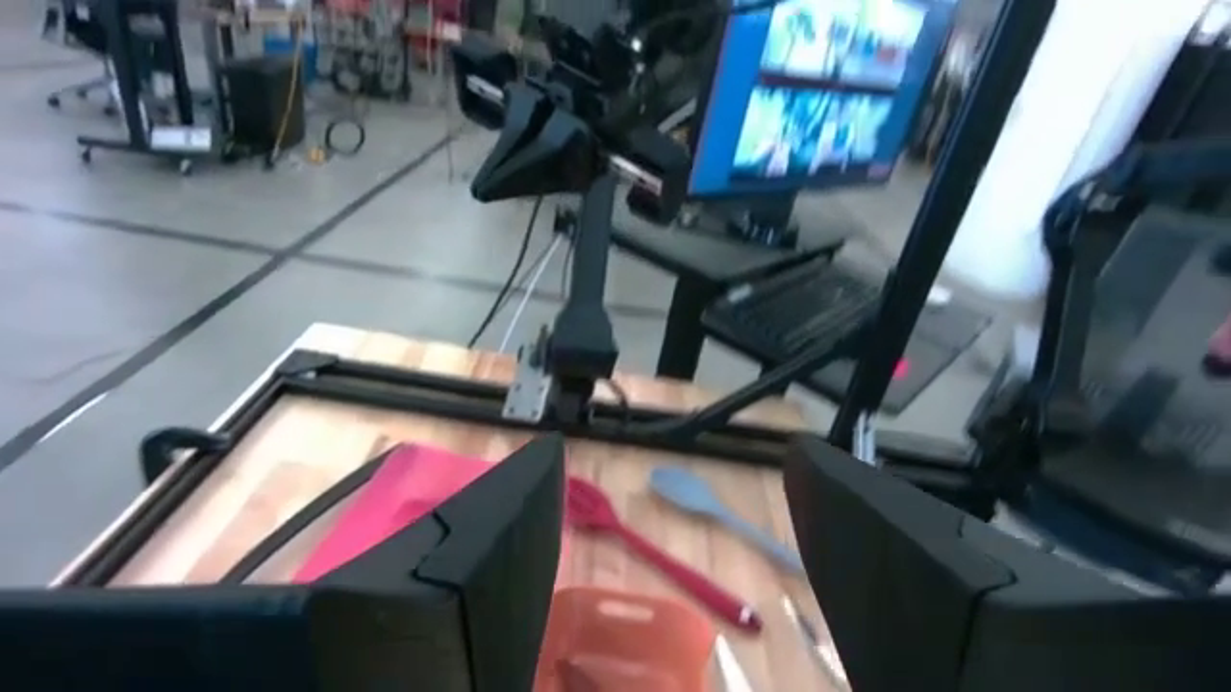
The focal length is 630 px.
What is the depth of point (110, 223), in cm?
293.9
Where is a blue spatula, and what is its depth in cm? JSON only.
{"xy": [681, 489], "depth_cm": 74.4}
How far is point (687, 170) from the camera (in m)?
0.406
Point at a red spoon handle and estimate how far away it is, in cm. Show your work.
Pixel: (706, 593)
Endpoints: (618, 532), (760, 628)
Size in the image = √((760 − 618)² + (628 − 532)²) = 171 px
True size ≈ 17.0 cm
Distance from the camera = focal length × true size / size in the image = 630 × 17.0 / 171 = 62.6 cm
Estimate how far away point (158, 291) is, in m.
2.530
